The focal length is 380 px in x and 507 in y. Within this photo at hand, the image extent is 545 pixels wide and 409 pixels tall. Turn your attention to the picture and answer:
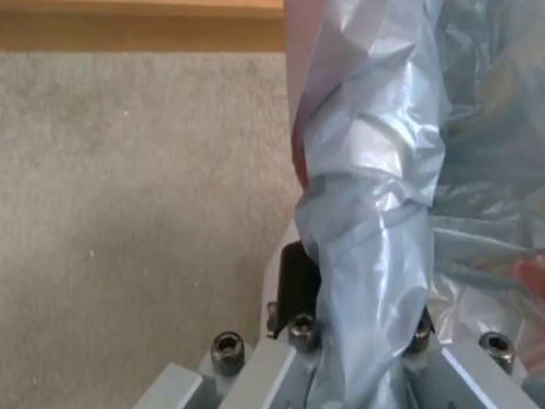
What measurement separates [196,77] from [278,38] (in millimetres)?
103

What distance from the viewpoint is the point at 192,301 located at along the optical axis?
379 millimetres

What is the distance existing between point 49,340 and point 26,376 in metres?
0.026

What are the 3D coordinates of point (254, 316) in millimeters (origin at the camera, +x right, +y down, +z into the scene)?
(-18, 85, 384)

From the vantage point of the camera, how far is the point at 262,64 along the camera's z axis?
0.471 metres

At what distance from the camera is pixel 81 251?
1.232ft

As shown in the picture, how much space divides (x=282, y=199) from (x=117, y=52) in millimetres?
219

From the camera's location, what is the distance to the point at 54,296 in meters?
0.361

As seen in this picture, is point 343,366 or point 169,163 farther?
point 169,163

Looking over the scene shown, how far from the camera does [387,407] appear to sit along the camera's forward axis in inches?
3.71

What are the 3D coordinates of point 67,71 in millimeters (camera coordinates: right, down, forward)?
(-217, -106, 427)

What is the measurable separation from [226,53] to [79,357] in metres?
0.289

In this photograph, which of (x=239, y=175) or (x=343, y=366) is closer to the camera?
(x=343, y=366)

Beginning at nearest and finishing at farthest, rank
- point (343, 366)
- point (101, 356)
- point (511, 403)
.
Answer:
point (511, 403)
point (343, 366)
point (101, 356)

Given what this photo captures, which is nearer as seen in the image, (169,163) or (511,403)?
(511,403)

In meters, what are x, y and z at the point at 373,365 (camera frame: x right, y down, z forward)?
(0.026, 0.031, 0.095)

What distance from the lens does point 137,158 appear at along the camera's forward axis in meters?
0.413

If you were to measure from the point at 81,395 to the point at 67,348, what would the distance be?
0.111 ft

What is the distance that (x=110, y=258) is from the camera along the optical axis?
0.378 metres

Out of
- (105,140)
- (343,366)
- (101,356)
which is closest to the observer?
(343,366)

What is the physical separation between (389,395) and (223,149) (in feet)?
1.173

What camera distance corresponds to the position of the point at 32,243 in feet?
1.218

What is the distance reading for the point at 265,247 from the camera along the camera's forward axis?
1.337 feet
